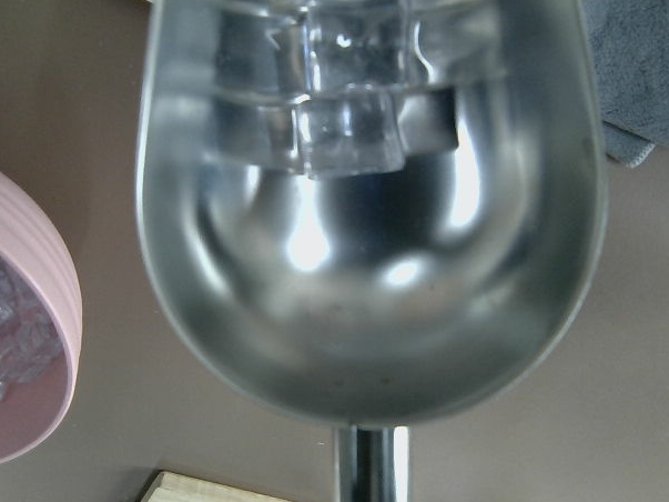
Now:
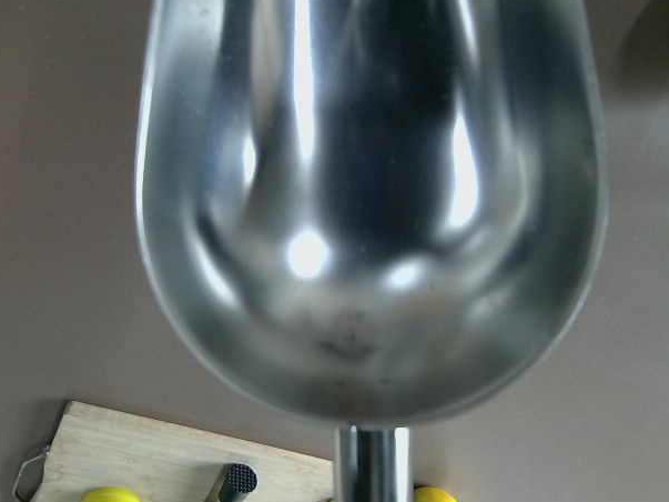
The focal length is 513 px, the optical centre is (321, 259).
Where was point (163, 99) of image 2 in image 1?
moved
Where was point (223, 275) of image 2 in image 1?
moved
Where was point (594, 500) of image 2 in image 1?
out of view
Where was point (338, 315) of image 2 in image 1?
moved
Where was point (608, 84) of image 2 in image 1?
out of view
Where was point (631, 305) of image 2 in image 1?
out of view
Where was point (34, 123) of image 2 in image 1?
hidden
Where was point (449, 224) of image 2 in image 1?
moved
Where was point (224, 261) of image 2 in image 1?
moved
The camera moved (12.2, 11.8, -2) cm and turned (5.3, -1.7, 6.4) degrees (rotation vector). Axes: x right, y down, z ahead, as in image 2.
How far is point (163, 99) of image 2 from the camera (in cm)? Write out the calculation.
Same point in image 1: it moved, so can't triangulate
Depth ≈ 10.4 cm
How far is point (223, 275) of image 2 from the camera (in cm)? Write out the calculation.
Same point in image 1: it moved, so can't triangulate
Depth ≈ 9.7 cm
